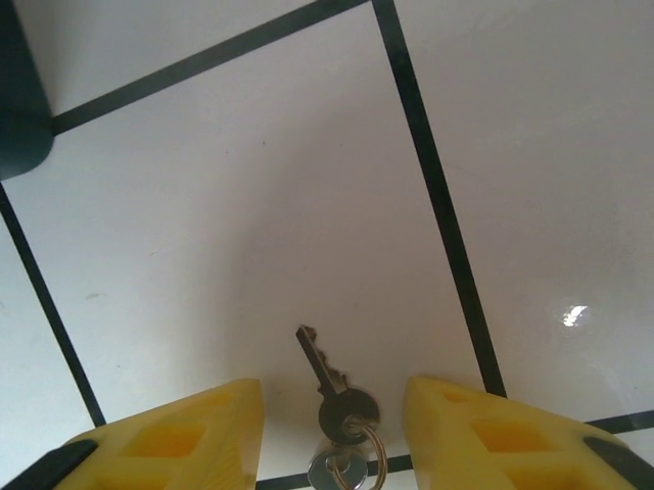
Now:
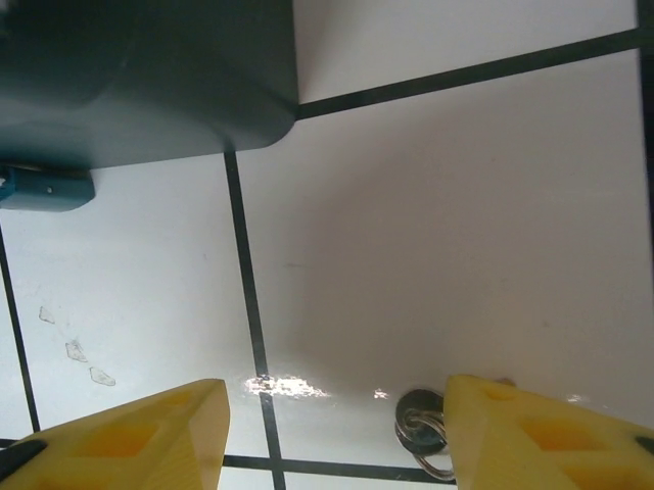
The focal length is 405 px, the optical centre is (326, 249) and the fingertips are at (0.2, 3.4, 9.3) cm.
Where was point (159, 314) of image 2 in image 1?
out of view
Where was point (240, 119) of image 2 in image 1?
out of view
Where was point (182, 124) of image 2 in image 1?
out of view
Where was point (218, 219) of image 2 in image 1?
[5, 265]
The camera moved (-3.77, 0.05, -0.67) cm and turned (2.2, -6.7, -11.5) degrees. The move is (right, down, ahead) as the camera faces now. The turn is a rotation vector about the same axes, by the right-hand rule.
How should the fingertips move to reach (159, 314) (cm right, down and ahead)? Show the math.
Match in image 1: out of view, so can't triangulate
Estimated depth: about 12.8 cm
Right of the camera = (x - centre x) * depth / focal length = (159 - 326) * 12.8 / 405 = -5.3 cm
Down from the camera = (y - centre y) * depth / focal length = (314 - 249) * 12.8 / 405 = 2.1 cm
Offset = (right, down, depth) - fingertips = (-5.3, 2.1, 12.8) - (0.2, 3.4, 9.3) = (-5.5, -1.3, 3.5) cm
Between the fingers? no
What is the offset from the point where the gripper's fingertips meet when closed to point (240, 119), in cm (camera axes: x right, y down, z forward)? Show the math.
Match in image 1: out of view, so can't triangulate
Estimated depth: about 8.7 cm
Right of the camera = (x - centre x) * depth / focal length = (240 - 326) * 8.7 / 405 = -1.8 cm
Down from the camera = (y - centre y) * depth / focal length = (119 - 249) * 8.7 / 405 = -2.8 cm
Offset = (right, down, depth) - fingertips = (-1.8, -2.8, 8.7) - (0.2, 3.4, 9.3) = (-2.0, -6.2, -0.6) cm
Between the fingers? no
